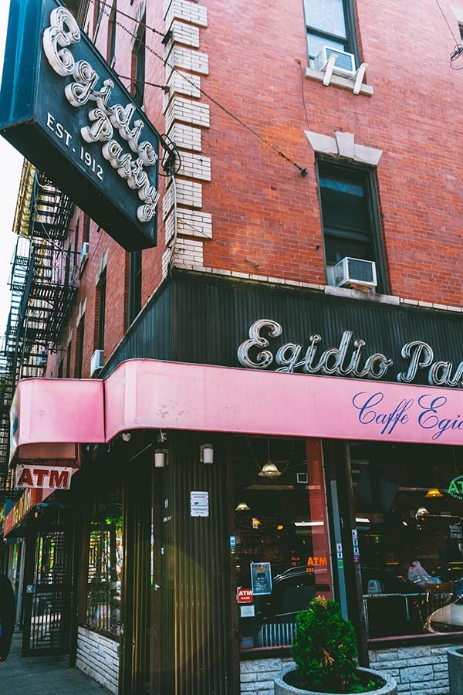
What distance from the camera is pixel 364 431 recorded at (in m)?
7.97

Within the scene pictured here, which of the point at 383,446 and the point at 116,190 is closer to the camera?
the point at 116,190

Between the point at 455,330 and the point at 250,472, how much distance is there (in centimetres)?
416

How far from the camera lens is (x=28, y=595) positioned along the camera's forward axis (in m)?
14.5

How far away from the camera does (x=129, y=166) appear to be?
7.50 meters

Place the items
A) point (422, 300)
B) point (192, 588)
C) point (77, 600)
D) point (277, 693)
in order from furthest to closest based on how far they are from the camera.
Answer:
point (77, 600), point (422, 300), point (192, 588), point (277, 693)

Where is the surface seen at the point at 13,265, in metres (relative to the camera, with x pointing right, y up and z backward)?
(-9.01, 3.40, -25.11)

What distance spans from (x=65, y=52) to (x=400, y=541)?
820 centimetres

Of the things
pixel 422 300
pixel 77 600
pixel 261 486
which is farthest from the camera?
pixel 77 600

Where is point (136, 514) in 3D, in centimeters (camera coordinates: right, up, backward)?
(-154, -270, -980)

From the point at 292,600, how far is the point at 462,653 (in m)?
2.32

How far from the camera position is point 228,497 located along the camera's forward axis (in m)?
7.37

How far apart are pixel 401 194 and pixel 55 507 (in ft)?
34.1

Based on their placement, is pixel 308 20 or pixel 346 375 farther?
pixel 308 20

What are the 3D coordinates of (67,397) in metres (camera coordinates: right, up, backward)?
(-2.09, -0.63, -7.72)

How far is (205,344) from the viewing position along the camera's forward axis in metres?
7.82

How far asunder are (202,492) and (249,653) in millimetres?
1939

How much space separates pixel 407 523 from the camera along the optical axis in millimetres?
9688

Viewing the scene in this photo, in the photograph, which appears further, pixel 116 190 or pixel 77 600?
pixel 77 600

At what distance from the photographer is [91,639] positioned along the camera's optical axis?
11.4m

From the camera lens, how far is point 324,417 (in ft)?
25.4

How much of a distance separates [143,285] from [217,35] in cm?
409

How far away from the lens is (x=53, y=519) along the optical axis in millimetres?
16922
